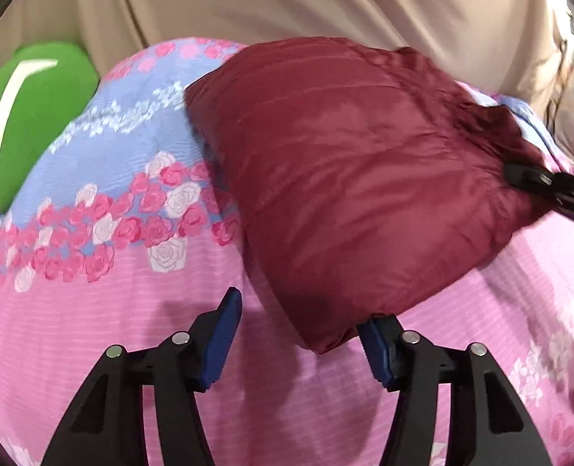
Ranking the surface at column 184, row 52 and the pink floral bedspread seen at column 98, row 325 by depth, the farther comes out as the surface at column 184, row 52.
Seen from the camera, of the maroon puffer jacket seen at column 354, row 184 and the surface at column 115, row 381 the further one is the maroon puffer jacket seen at column 354, row 184.
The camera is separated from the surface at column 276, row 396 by 10.6cm.
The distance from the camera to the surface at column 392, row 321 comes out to 8.6cm.
